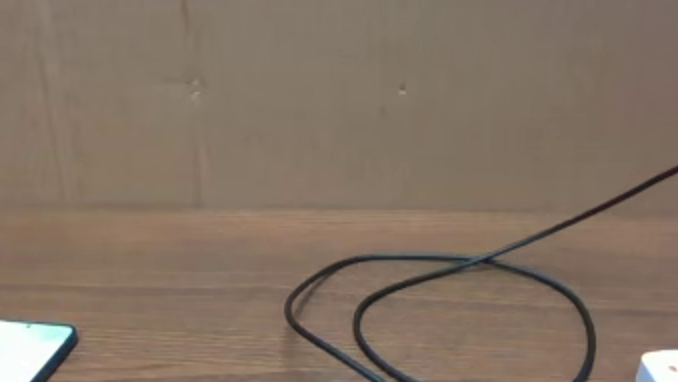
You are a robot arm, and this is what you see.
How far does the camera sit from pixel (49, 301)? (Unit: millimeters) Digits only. 473
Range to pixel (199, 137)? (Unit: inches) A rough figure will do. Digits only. 24
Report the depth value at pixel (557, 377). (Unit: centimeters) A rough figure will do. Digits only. 39
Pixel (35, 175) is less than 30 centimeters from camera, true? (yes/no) no
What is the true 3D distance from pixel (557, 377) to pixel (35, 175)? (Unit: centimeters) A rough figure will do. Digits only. 52
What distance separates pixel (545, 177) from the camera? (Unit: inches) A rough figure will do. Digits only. 24
